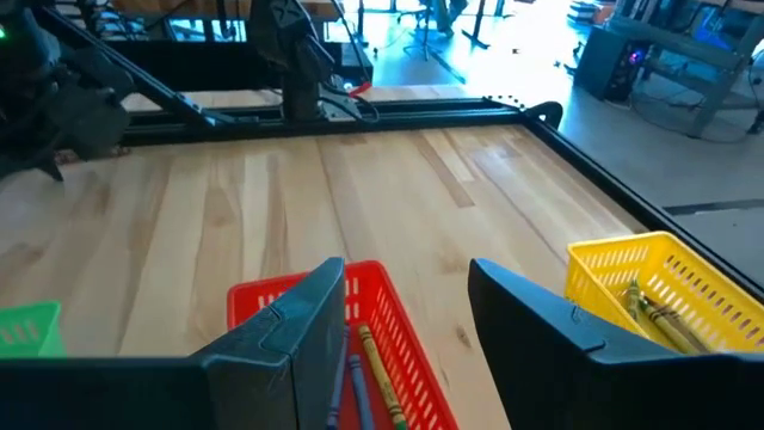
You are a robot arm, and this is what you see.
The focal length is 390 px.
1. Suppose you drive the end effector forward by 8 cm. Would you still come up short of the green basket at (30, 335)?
Yes.
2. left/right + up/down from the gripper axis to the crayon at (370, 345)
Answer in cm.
1.8 cm to the left, 13.9 cm down.
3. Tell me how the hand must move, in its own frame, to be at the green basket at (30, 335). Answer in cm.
23.8 cm to the left, 10.6 cm down, 11.1 cm forward.
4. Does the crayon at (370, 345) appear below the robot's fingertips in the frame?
Yes.
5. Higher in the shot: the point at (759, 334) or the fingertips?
The fingertips.
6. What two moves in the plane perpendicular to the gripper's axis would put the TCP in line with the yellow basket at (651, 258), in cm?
23.7 cm to the right, 10.5 cm down.
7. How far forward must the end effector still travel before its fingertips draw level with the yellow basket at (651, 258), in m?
~0.220 m.
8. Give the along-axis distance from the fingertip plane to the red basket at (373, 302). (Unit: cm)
~16.2 cm.
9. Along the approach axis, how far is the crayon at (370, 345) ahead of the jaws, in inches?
~5.6 in.
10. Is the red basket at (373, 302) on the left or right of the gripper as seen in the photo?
Left.
